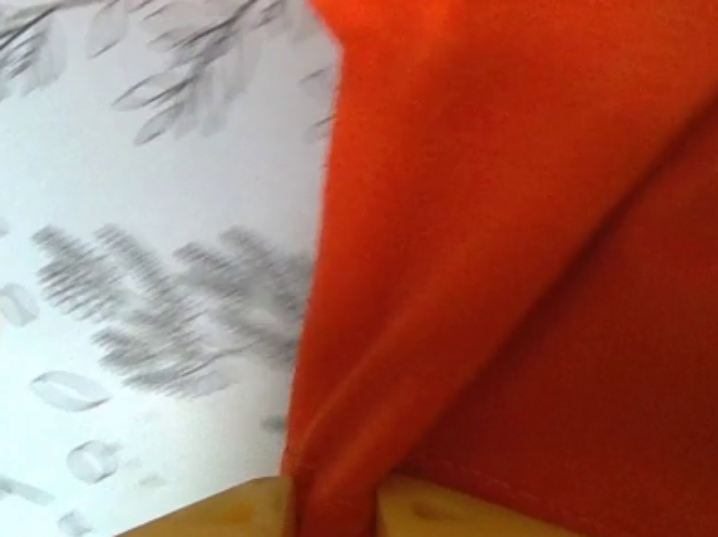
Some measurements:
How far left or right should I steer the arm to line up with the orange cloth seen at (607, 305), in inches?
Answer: Right: 1.2 inches.
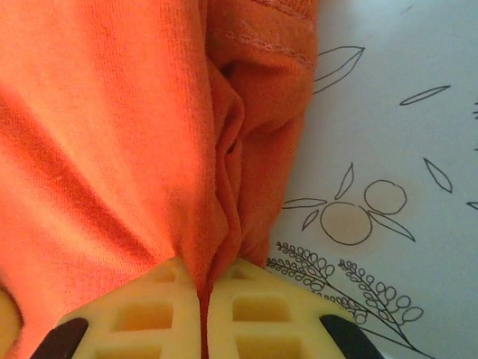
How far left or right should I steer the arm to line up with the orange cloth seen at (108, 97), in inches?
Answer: Left: 0.9 inches.
